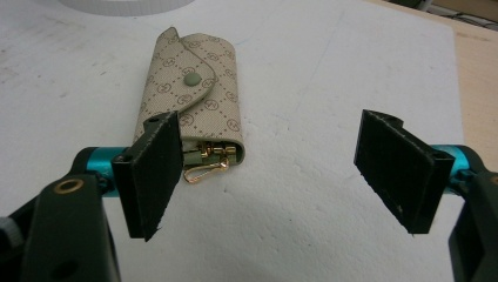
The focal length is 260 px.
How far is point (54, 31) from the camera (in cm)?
22.7
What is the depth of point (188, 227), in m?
0.13
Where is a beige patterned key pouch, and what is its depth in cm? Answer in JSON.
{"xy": [190, 85], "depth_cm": 15.1}
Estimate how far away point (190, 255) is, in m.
0.12
